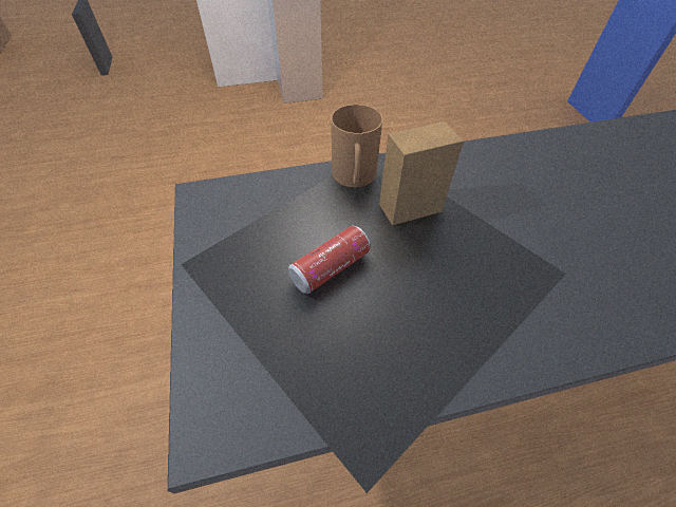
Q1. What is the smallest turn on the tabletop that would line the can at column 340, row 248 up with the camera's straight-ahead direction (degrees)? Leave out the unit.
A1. 49

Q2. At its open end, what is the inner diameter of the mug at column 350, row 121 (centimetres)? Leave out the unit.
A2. 9.0

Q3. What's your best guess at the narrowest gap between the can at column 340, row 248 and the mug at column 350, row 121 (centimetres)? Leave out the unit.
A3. 10.7

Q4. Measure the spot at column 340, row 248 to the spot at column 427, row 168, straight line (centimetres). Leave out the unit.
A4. 19.2

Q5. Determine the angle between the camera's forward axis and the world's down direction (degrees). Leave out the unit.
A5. 38

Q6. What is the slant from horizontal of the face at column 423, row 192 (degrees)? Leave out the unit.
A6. 90

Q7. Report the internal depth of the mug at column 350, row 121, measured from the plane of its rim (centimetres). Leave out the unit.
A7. 11.9

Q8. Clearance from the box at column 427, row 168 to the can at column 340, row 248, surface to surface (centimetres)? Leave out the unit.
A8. 8.1

